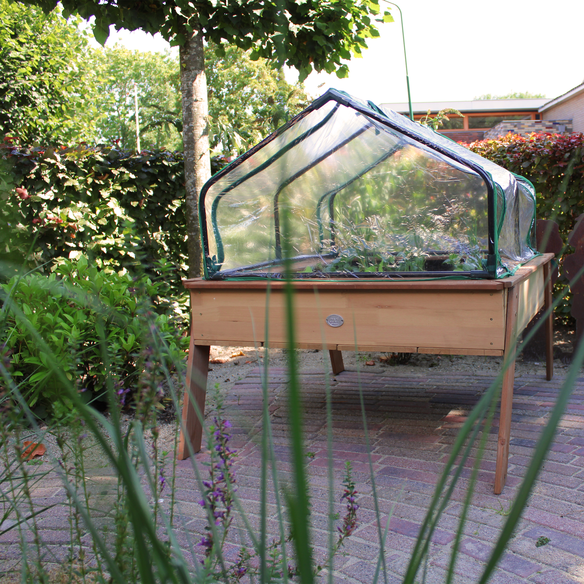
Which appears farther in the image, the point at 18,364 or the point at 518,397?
the point at 518,397

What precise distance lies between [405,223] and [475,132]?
20.7 meters

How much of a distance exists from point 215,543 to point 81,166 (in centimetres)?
448

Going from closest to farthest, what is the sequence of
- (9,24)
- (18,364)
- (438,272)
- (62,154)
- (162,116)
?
(438,272)
(18,364)
(62,154)
(9,24)
(162,116)

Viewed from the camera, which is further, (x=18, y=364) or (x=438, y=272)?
(x=18, y=364)

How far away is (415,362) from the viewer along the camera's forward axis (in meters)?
4.61

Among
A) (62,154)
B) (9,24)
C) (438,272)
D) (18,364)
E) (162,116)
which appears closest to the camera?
(438,272)

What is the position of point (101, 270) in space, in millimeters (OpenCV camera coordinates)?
(-1682, -192, 4250)

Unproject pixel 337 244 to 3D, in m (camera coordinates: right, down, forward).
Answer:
(0.25, -0.26, 2.66)

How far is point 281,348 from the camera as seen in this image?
10.8 feet

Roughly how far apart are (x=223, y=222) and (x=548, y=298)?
9.05 feet

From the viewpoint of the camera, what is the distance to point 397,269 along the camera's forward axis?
249 cm

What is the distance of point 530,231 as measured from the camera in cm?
401

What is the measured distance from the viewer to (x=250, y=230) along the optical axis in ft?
9.18

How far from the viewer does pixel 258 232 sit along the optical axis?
2.80 meters

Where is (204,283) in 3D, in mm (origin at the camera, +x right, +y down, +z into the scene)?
(-478, -45, 2629)

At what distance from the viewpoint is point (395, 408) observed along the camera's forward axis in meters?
3.38

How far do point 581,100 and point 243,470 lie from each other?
2037cm

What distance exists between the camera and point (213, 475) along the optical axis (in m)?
0.87

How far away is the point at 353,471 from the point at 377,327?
0.74 metres

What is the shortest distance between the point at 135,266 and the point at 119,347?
2985 millimetres

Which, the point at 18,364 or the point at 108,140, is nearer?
the point at 18,364

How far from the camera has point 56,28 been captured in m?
13.6
